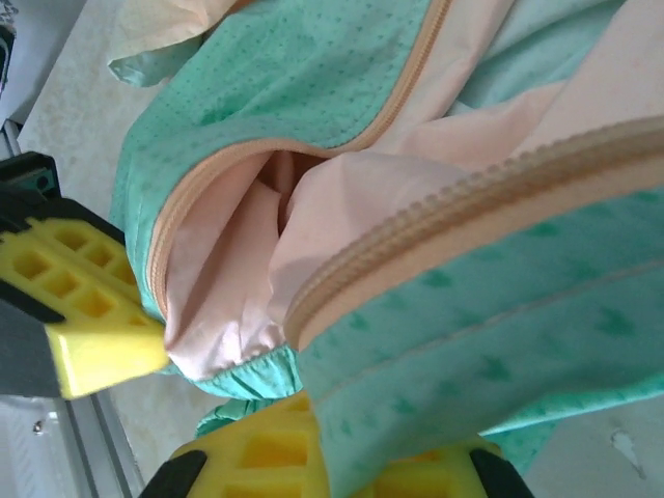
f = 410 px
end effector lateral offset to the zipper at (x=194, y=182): left 4cm
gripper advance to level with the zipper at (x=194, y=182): 4cm
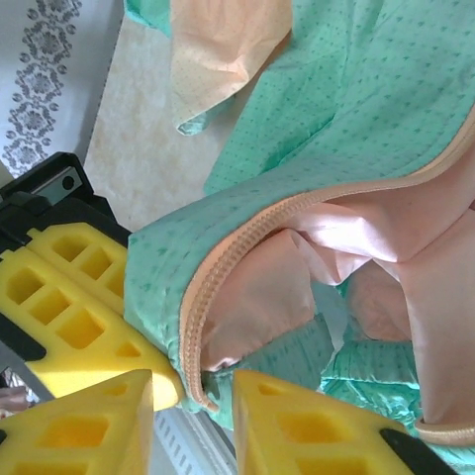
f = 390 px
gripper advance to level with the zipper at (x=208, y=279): 2cm
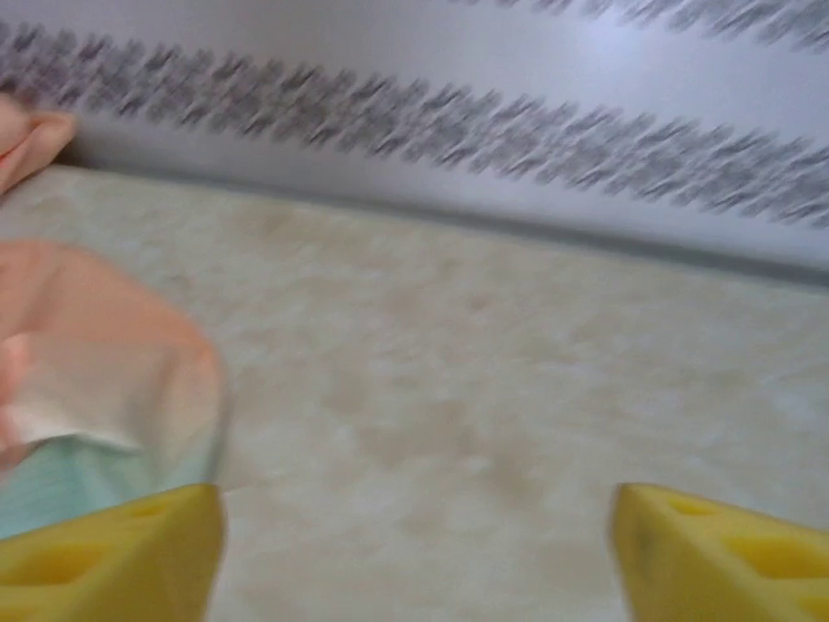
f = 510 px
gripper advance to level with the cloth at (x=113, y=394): 16cm
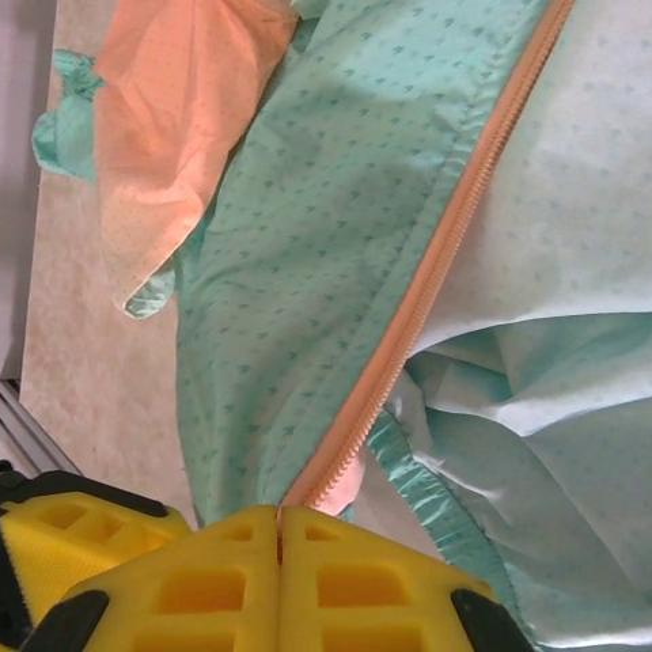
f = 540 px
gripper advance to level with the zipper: 2cm
